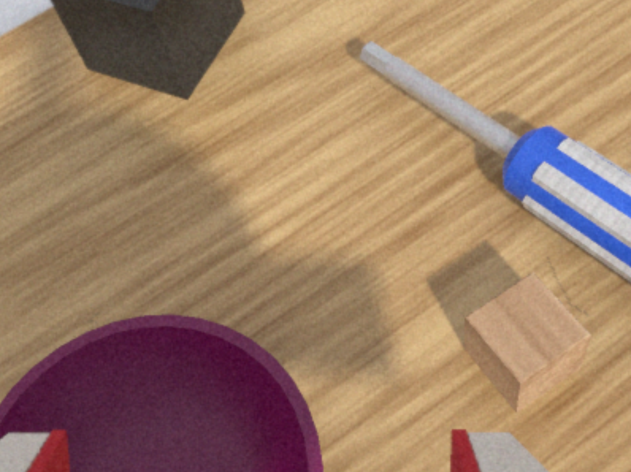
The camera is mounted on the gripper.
Let me check the distance from the screwdriver at (x=584, y=195) to the cube at (x=525, y=341).

About 4.0 centimeters

Along the viewing direction, how far away is the cube at (x=525, y=341)?

About 19.9 centimeters

Figure out the depth difference between the spot at pixel (x=479, y=163) and the closer spot at pixel (x=523, y=322)

About 4.6 centimeters

Depth estimate for the spot at pixel (x=22, y=173), please.

About 26.9 centimeters

depth check: the bowl at (x=175, y=458) vs the spot at pixel (x=221, y=32), which is farther

The spot at pixel (x=221, y=32)

The spot at pixel (x=325, y=390) and the spot at pixel (x=76, y=190): which one is nearer to the camera?

The spot at pixel (x=325, y=390)

What depth does the camera see the screwdriver at (x=584, y=195) at?

About 21.4 centimeters

I need to know: is the spot at pixel (x=509, y=94) over 40 centimeters from the camera?

No

